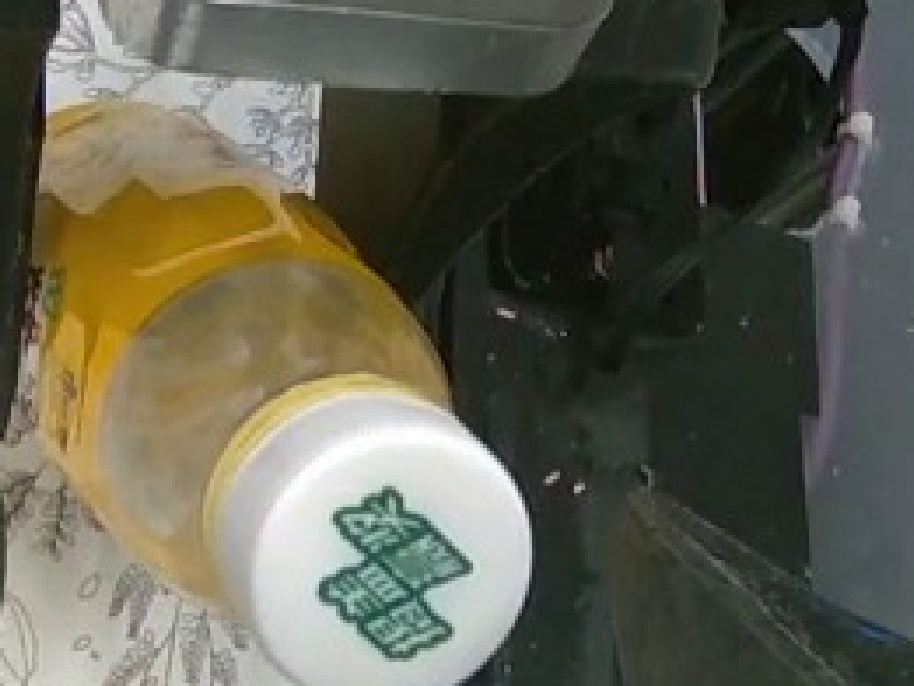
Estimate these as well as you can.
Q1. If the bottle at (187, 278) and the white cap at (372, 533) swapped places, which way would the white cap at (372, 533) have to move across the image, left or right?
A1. Left.

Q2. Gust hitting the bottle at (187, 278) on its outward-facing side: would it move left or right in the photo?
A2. Right.

